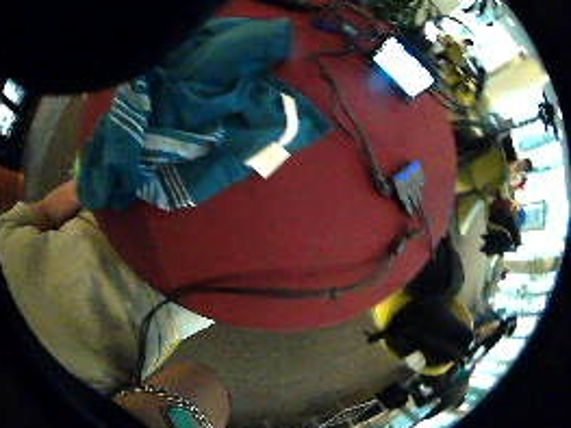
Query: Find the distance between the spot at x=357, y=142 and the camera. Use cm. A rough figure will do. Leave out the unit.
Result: 22
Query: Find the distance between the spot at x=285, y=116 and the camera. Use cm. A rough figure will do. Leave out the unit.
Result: 18
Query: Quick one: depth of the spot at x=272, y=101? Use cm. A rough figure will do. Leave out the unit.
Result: 18
